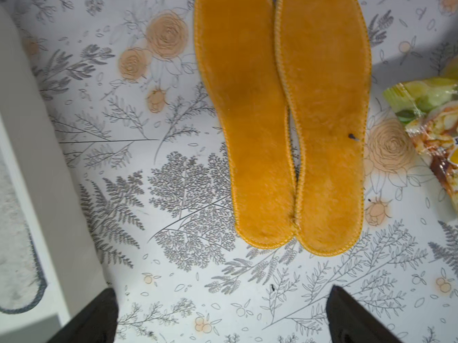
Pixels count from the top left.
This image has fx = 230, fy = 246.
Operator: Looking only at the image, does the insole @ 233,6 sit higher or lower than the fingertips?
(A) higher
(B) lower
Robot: A
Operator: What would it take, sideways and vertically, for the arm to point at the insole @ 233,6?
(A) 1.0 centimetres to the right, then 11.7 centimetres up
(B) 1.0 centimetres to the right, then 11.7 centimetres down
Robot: A
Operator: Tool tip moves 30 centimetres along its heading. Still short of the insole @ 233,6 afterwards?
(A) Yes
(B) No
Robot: B
